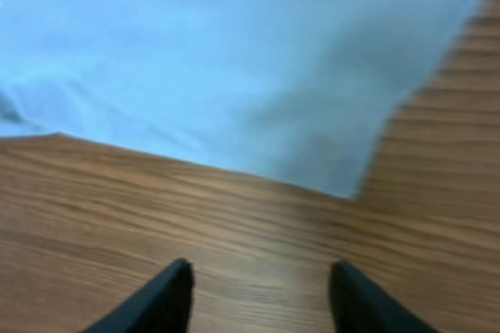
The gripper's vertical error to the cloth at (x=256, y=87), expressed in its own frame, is 0.037m up.
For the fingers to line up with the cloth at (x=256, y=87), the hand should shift 0.003m left.
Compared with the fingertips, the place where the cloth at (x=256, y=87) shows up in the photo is higher.
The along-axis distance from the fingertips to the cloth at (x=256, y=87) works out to 0.121m.
